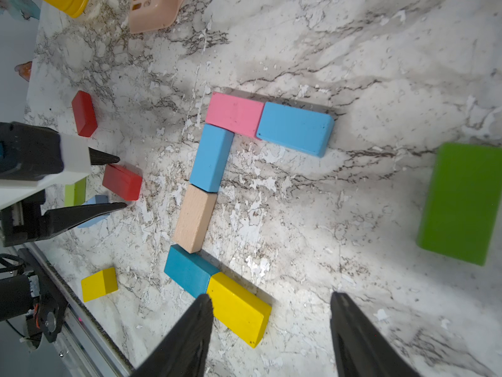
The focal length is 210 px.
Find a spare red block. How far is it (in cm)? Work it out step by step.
Pixel: (122, 182)
Edges: (116, 193), (129, 169)
Span in the image = √((129 - 116)² + (193 - 169)²) = 27 px
Real span ≈ 3.6 cm
Depth = focal length · real span / span in the image = 210 · 3.6 / 27 = 28.0 cm
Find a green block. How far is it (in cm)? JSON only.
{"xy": [464, 202], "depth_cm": 11.8}
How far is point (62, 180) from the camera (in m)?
0.155
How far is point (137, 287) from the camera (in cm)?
26.7
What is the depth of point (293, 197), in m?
0.178
